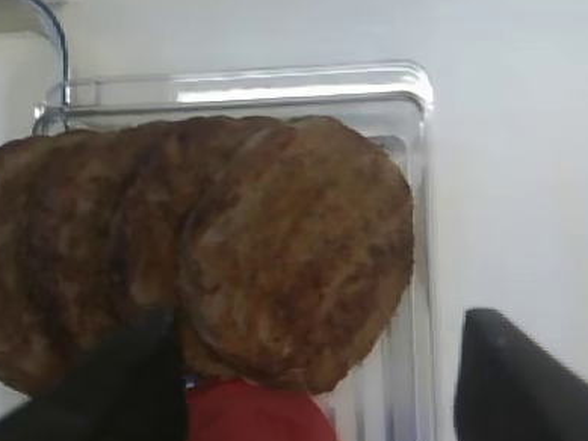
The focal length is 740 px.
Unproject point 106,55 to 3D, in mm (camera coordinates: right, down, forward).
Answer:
(-75, -67, 301)

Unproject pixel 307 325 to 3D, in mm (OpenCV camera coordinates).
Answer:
(5, 35, 247)

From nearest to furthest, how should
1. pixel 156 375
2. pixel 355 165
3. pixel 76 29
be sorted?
pixel 156 375 < pixel 355 165 < pixel 76 29

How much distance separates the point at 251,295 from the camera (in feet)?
0.763

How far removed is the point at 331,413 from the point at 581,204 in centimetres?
12.3

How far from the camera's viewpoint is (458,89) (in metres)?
0.282

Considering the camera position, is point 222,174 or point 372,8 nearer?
point 222,174

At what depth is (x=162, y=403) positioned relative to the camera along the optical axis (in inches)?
4.26

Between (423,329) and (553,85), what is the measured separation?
106mm

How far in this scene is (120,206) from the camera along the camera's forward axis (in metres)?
0.227

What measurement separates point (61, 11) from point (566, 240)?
0.719ft

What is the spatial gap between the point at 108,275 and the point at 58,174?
1.35 inches

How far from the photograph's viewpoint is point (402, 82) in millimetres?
271

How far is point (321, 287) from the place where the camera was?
0.822 ft

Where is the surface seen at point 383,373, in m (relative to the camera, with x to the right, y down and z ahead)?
(0.034, 0.058, 0.280)

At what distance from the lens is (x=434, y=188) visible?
28.2cm

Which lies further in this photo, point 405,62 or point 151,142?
point 405,62

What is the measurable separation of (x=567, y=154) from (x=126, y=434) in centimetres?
22.7

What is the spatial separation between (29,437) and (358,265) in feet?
0.608

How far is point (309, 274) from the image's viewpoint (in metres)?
0.247

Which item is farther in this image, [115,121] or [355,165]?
[115,121]

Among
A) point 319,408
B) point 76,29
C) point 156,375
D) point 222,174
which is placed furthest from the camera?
point 76,29

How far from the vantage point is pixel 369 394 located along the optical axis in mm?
280
